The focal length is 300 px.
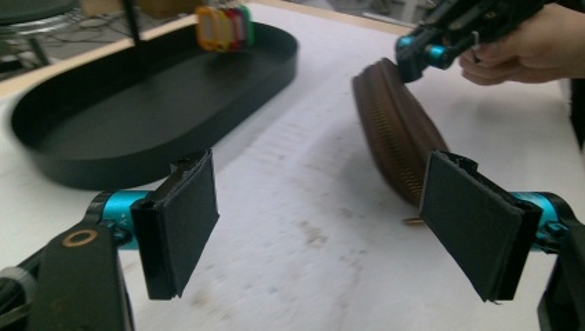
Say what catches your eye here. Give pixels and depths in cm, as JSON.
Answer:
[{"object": "pouch", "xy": [393, 130], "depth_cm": 18.5}]

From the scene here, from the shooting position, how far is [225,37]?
35.0 cm

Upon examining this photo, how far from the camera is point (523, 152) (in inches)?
10.66

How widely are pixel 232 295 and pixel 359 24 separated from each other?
511 millimetres

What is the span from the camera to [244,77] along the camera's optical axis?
1.125ft

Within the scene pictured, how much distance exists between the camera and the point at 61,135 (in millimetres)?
246

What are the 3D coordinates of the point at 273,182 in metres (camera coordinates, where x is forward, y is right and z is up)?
(0.222, -0.013, -0.014)

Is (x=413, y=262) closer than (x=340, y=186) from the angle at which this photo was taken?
Yes

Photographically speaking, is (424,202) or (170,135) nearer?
(424,202)

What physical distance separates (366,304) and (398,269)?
3.1cm

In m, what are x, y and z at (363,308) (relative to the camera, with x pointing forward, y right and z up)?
(0.157, 0.038, -0.076)

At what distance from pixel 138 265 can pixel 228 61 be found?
27.8cm

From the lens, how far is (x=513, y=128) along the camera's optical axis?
0.30 m

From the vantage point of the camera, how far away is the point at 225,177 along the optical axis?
0.22 m

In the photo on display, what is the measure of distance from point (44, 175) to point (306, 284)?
20.0 cm

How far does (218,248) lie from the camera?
0.585 feet

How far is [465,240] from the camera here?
3.28 inches

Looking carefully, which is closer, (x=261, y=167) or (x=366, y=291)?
(x=366, y=291)
